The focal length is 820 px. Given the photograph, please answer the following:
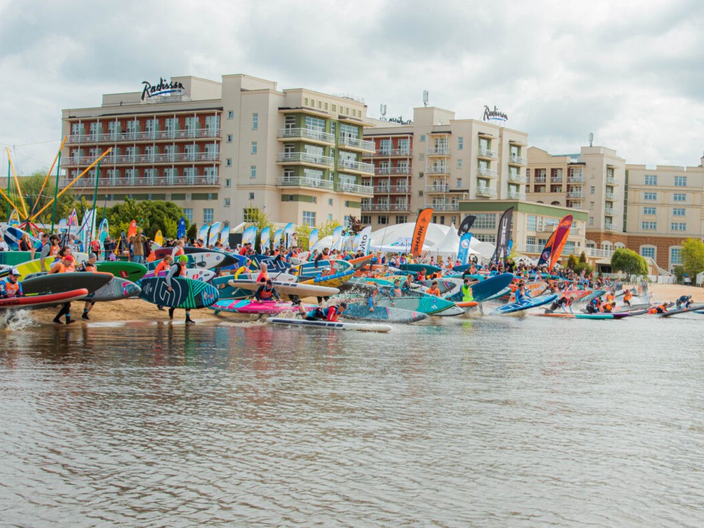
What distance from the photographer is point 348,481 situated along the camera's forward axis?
414 inches

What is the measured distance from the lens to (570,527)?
9.18 metres

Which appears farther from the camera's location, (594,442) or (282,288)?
(282,288)

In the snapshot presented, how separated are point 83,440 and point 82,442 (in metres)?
0.11

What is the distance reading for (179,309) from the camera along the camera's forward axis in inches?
1262

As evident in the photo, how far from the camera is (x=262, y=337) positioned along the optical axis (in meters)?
24.9

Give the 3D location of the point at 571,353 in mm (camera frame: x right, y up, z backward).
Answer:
(6691, -2722, -24803)

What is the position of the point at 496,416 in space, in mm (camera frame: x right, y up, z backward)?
(2562, -2705, -14473)

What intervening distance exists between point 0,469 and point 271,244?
48.7m

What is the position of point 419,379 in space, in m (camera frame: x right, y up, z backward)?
(1.49, -2.56, -18.14)

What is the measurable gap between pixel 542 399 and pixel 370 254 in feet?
99.7

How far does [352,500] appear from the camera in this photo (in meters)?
9.84

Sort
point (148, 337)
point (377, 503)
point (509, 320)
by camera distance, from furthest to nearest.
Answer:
point (509, 320) > point (148, 337) > point (377, 503)

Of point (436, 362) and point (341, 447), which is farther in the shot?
point (436, 362)

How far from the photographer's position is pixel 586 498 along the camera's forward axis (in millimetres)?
10160

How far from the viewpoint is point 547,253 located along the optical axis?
52.9m

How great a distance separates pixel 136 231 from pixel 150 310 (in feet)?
48.6

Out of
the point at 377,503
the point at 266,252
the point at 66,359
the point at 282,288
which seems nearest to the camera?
the point at 377,503

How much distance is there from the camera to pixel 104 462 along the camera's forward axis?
10915 millimetres

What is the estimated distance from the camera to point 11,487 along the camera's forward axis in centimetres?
983

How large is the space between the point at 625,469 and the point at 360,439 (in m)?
3.87

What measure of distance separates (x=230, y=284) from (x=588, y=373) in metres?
14.9

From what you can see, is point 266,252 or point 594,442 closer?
point 594,442
